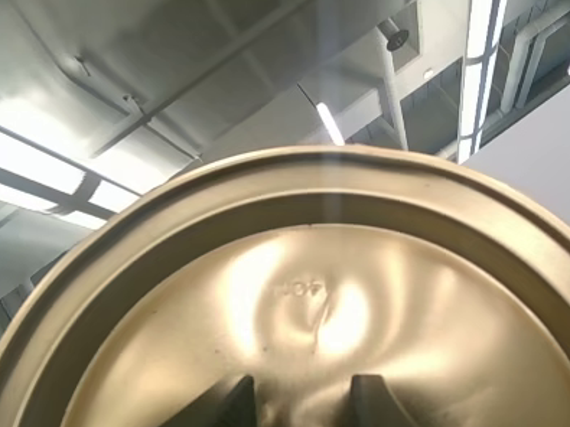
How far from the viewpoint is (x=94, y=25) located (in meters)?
1.633

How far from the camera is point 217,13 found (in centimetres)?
175.0

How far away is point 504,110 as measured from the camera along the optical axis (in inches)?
134.16

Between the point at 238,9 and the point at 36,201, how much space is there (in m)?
0.798

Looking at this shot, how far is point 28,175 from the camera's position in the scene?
4.915 ft

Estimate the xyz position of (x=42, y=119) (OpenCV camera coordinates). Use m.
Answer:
(-0.710, -0.275, 1.797)

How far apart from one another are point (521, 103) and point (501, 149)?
329.2cm

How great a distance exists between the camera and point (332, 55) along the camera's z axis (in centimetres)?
210.0

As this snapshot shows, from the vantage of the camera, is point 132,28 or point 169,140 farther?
point 169,140

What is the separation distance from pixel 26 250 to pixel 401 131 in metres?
1.980

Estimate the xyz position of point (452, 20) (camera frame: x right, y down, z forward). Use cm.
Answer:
(81.0, -93.2, 270.2)

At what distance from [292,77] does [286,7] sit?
1.004ft

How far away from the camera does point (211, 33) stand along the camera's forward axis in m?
1.798

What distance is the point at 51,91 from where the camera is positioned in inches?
68.63

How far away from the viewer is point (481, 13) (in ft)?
6.491

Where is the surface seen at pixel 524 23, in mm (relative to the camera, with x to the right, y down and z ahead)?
(1265, -1008, 2902)

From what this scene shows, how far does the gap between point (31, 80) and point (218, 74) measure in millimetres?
552

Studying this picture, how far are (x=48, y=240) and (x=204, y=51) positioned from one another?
1.052m

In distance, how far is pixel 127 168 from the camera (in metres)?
2.095
